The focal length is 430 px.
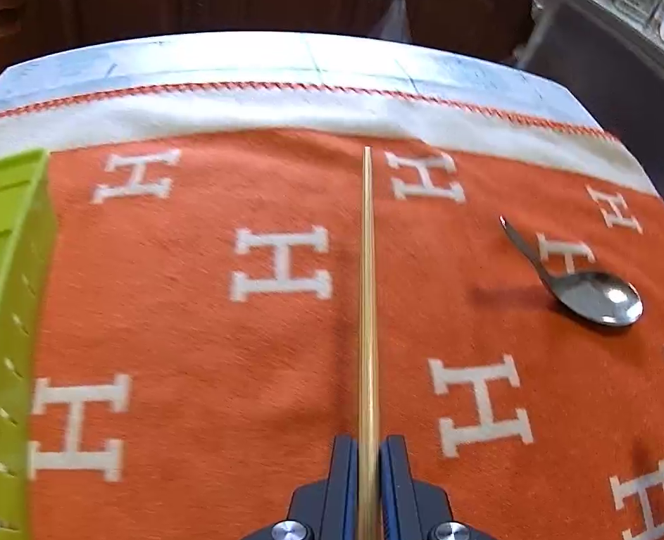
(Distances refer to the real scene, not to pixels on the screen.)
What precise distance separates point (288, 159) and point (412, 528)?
227mm

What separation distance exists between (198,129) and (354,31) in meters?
0.767

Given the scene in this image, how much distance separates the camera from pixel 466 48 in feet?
3.096

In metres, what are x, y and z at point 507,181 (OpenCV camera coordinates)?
(0.122, -0.066, 0.286)

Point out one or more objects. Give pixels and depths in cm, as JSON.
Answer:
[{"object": "chopstick", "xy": [367, 314], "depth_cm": 14.5}]

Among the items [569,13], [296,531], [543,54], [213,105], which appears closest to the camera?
[296,531]

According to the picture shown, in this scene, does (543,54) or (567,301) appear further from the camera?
(543,54)

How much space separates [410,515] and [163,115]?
0.290 meters

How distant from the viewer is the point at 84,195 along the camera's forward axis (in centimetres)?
22.4

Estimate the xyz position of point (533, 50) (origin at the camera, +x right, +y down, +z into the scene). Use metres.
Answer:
(0.469, -0.557, 0.877)

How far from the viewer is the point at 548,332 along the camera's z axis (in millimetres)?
208

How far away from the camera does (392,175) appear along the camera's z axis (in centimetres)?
26.4

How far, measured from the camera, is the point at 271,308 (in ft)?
0.636

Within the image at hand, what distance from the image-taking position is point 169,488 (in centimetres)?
13.8

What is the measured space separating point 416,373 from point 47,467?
164 mm

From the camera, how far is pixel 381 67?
0.382 meters

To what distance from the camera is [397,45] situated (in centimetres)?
43.0

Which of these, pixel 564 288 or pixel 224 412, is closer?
pixel 224 412
